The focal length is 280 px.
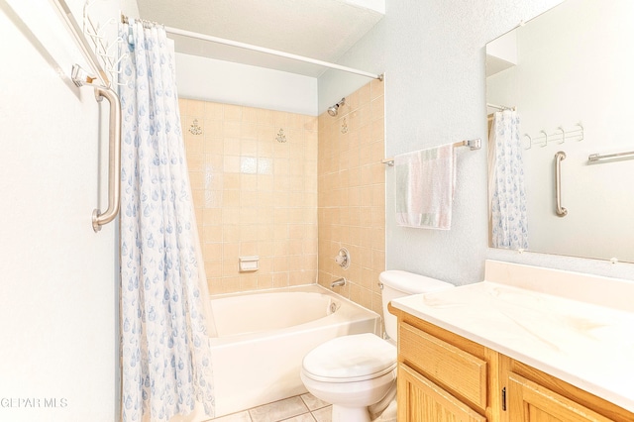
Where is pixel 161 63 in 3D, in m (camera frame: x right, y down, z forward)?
(-0.71, -0.68, 1.30)

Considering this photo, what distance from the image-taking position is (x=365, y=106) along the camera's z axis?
206 centimetres

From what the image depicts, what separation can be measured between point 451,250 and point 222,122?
2030mm

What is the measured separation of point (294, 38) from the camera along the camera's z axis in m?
2.16

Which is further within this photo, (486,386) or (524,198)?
(524,198)

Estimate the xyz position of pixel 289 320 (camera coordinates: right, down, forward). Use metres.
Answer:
(-0.23, 0.94, 2.43)

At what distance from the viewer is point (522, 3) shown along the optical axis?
111cm

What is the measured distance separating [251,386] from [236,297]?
0.84m

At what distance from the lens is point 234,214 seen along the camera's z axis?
2.46 meters

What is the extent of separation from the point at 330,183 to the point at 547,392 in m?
2.09

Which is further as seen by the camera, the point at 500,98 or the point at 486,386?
the point at 500,98

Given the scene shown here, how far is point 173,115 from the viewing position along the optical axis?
1313 millimetres

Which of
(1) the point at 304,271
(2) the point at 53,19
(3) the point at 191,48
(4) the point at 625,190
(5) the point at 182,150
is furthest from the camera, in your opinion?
(1) the point at 304,271

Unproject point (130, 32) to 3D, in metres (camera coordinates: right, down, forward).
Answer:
(-0.82, -0.79, 1.25)

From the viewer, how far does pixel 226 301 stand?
2.27 meters

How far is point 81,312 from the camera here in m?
0.74

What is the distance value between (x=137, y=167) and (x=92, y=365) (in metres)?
0.78

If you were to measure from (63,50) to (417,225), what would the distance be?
4.80ft

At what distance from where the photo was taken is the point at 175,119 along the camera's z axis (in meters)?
1.32

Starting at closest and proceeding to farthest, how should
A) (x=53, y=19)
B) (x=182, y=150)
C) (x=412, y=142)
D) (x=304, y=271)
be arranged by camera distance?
(x=53, y=19), (x=182, y=150), (x=412, y=142), (x=304, y=271)

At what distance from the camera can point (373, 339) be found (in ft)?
4.83

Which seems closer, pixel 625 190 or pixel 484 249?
pixel 625 190

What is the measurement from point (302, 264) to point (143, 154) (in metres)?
1.78
